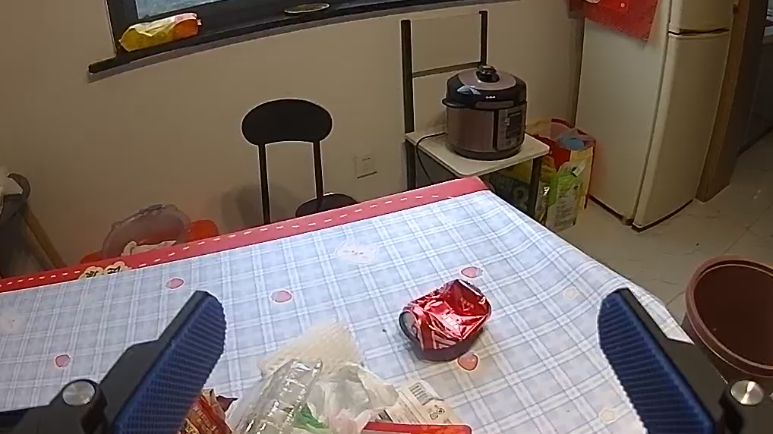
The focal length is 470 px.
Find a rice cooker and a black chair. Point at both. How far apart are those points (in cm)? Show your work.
Rice cooker: pixel (484, 123), depth ≈ 147.1 cm
Black chair: pixel (288, 123), depth ≈ 118.8 cm
Gap across the image ≈ 55.1 cm
Depth gap = 147.1 − 118.8 = 28.3 cm
Distance = √(gap across the image² + depth gap²) = √(55.1² + 28.3²) = 61.9 cm
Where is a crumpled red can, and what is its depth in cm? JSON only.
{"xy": [443, 319], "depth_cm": 54.0}
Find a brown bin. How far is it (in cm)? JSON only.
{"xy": [755, 319], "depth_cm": 64.9}
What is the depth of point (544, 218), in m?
1.864
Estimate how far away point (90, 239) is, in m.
1.287
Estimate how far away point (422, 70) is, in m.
1.706
